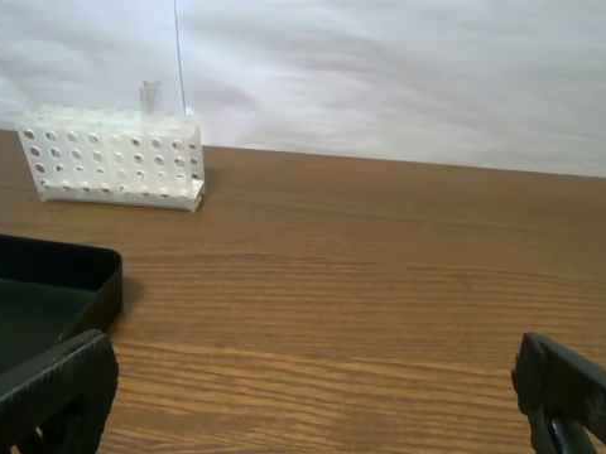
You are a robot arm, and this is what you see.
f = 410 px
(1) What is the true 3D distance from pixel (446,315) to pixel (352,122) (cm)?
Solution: About 34.5 cm
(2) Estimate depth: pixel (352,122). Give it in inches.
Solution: About 23.9 in
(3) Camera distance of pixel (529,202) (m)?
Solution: About 0.540 m
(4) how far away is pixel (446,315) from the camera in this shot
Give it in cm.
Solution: About 35.3 cm
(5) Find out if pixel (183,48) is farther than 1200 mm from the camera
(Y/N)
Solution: N
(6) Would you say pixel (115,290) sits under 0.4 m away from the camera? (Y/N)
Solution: Y
